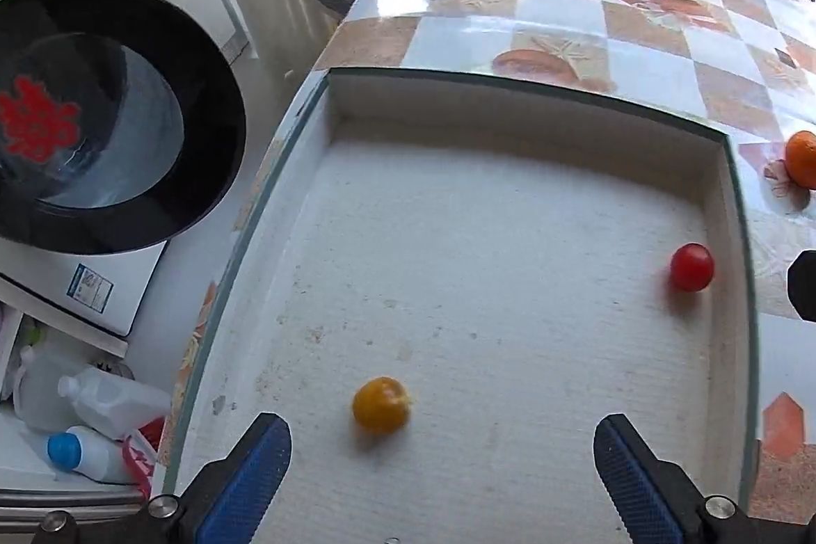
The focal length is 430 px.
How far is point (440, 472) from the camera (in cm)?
15.5
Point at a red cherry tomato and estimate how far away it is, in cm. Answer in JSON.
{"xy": [690, 266], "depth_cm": 16.4}
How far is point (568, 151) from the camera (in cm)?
20.7
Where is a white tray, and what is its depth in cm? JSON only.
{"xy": [478, 241], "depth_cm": 19.0}
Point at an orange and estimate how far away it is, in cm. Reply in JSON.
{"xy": [381, 404], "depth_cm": 14.8}
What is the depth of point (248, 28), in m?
0.861
